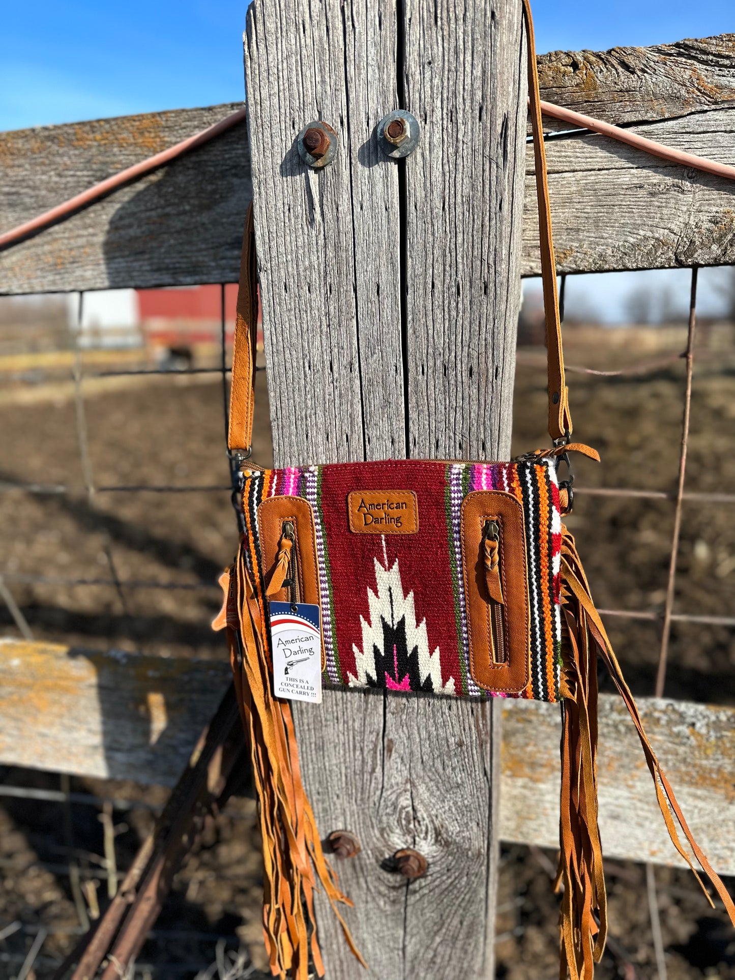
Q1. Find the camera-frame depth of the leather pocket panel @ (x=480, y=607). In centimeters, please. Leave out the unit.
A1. 71.2

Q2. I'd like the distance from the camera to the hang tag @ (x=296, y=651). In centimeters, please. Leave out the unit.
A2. 77.7

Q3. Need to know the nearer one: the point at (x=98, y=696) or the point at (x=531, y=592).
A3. point at (x=531, y=592)

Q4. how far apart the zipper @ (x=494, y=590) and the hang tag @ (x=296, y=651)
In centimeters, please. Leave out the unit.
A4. 19.1

